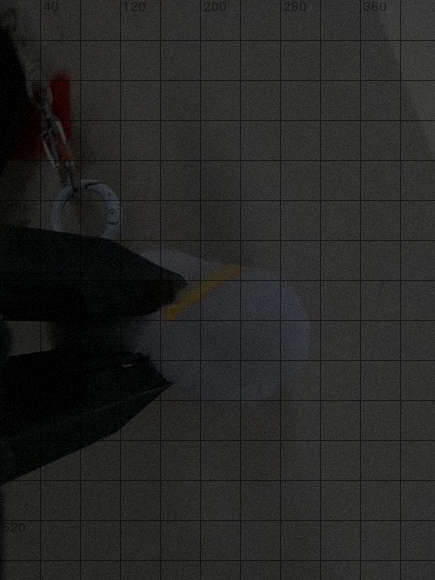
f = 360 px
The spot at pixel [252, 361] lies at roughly 7.1cm from the camera.
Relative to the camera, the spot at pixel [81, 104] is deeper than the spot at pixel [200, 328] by 5.4cm.
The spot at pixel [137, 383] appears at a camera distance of 6.7cm.
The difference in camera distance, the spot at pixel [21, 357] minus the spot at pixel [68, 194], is -4.0cm.
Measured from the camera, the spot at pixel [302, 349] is 7.6cm away.
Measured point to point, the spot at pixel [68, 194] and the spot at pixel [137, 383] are 7.0cm apart.
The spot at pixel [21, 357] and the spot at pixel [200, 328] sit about 3.5cm from each other.
